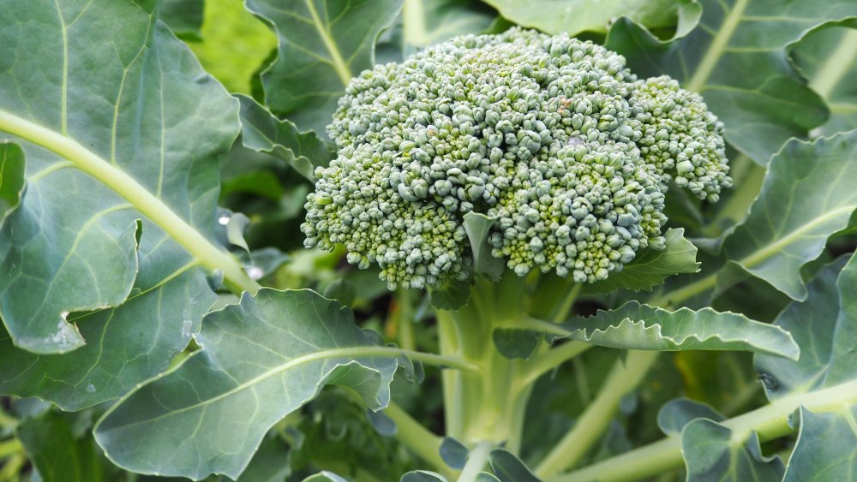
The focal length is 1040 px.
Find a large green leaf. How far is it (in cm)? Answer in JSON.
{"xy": [675, 330], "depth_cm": 32.8}
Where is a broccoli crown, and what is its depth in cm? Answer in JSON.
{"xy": [511, 158], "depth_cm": 35.1}
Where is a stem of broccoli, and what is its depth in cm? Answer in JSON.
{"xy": [497, 372], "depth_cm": 41.9}
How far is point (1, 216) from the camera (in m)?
0.320
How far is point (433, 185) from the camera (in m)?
0.349
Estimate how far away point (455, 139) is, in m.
0.350
